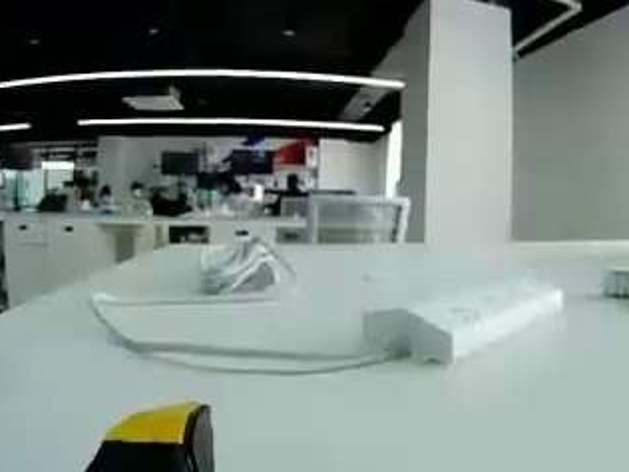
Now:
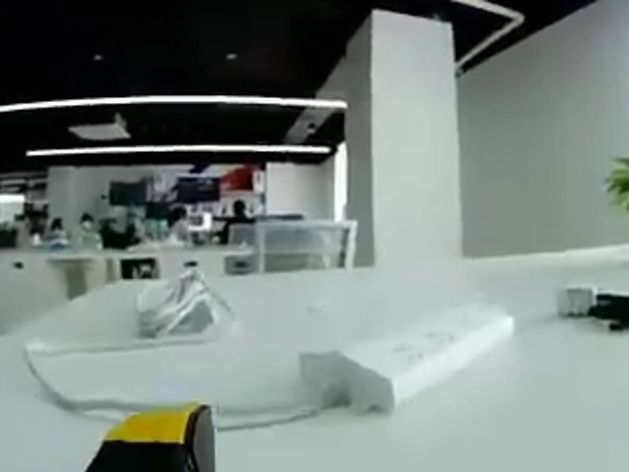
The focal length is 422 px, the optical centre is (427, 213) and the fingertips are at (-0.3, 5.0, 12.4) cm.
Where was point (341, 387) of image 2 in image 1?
[401, 342]
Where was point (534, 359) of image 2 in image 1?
[578, 334]
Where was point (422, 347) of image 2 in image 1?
[479, 309]
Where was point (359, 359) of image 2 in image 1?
[423, 314]
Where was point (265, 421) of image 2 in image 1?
[331, 367]
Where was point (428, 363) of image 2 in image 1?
[484, 325]
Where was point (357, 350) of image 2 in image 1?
[420, 308]
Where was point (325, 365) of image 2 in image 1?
[389, 320]
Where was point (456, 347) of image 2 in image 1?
[508, 314]
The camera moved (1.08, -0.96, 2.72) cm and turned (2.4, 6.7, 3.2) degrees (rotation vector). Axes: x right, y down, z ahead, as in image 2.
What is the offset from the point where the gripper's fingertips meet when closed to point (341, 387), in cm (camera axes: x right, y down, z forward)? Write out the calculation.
Same point in image 1: (401, 342)
Lens distortion: too large to triangulate
Depth by eye ≈ 27.4 cm
Right of the camera ≈ -6.0 cm
Down from the camera ≈ 12.1 cm
From the fingertips = (right, down, depth) - fingertips = (-6.0, 12.1, 27.4) - (-0.3, 5.0, 12.4) = (-5.7, 7.1, 15.0) cm
Is that point where the fingertips would close? no
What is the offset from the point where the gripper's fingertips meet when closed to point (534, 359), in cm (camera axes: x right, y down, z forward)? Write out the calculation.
Same point in image 1: (578, 334)
Lens distortion: too large to triangulate
Depth by eye ≈ 34.3 cm
Right of the camera ≈ 9.3 cm
Down from the camera ≈ 12.6 cm
From the fingertips = (right, down, depth) - fingertips = (9.3, 12.6, 34.3) - (-0.3, 5.0, 12.4) = (9.6, 7.6, 21.9) cm
Is that point where the fingertips would close? no
